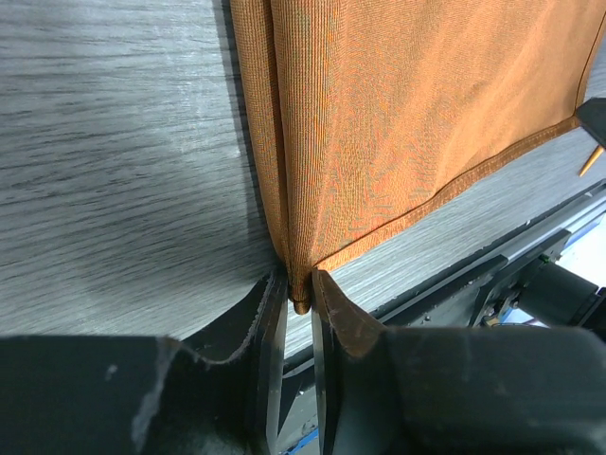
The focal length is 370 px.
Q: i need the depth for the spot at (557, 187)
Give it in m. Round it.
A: 0.35 m
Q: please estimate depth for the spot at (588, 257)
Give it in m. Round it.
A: 0.63 m
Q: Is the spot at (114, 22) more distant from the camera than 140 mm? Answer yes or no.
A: no
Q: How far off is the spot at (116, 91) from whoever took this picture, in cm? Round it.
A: 8 cm
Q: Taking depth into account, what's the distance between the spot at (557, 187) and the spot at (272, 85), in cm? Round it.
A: 35 cm
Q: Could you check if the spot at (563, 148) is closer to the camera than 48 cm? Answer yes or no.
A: yes
